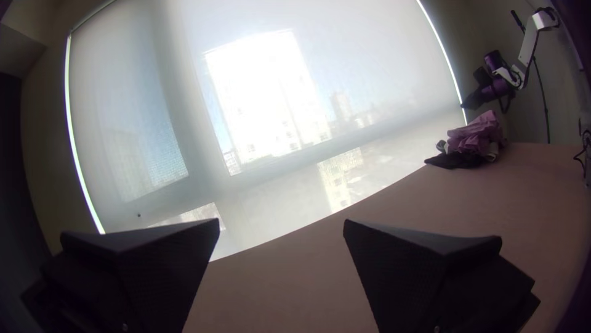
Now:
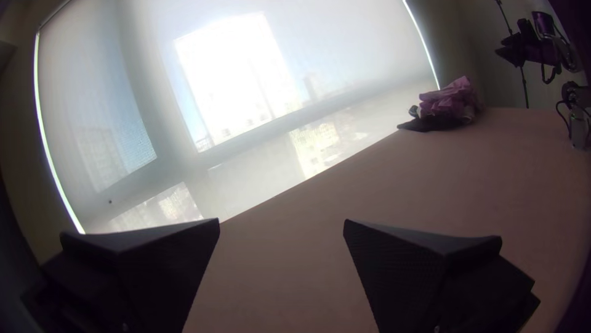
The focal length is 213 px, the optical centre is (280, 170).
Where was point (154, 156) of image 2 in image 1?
[186, 174]
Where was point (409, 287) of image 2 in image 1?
on the gripper
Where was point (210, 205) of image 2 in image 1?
[241, 230]
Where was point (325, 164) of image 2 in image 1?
[352, 198]
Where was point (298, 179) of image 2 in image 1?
[327, 211]
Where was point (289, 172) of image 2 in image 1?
[318, 203]
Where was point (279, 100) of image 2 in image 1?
[312, 130]
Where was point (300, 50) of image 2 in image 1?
[334, 80]
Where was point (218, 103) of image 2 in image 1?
[253, 130]
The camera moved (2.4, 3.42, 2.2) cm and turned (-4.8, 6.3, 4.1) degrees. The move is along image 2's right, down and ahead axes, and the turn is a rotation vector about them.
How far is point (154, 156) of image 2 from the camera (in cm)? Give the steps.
In image 1: (186, 174)
Lens distortion: too large to triangulate
Depth by eye ≈ 59.2 cm
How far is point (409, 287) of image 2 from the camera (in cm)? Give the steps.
In image 1: it moves with the camera, so can't triangulate
Depth by eye ≈ 5.3 cm
